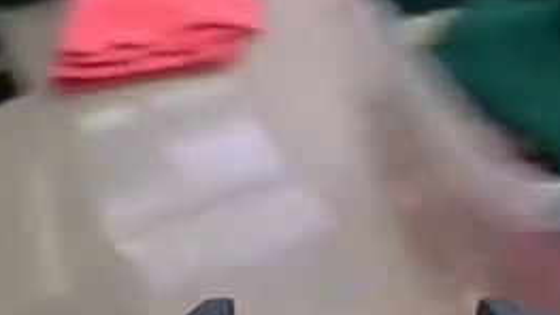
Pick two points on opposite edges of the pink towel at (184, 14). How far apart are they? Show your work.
Actual size ≈ 16.5 cm
Edges: (57, 39), (256, 0)
Size in pixels = √((256 - 57)² + (39 - 0)²) = 203 px
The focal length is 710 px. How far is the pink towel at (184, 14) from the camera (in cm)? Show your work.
Depth = focal length × actual size / size in pixels = 710 × 16.5 / 203 = 57.7 cm
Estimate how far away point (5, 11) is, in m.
0.65
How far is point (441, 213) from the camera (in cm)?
41.1
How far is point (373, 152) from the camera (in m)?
0.46
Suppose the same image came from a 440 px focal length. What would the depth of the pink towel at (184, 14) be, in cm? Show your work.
Depth = focal length × actual size / size in pixels = 440 × 16.5 / 203 = 35.8 cm
